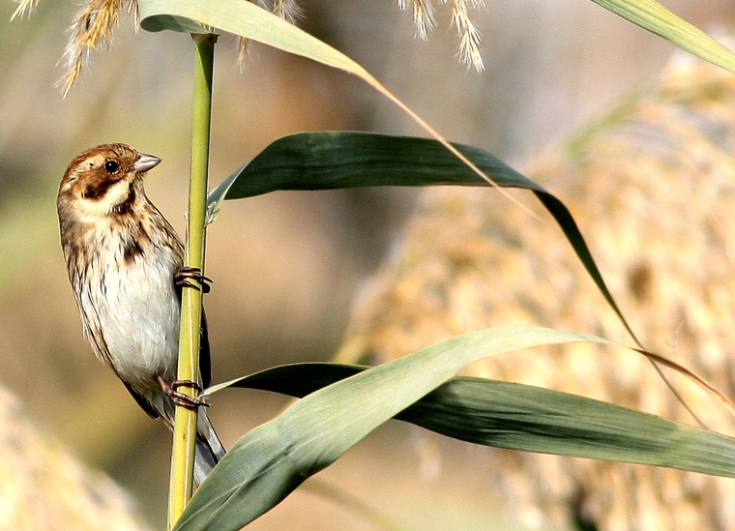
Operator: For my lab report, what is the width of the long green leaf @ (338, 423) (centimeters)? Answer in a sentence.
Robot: To fit around the long green leaf @ (338, 423), the fingers should spread 2.1 cm.
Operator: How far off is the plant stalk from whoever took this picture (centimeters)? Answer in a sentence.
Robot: Relative to the camera, the plant stalk sits at a depth of 48.2 cm.
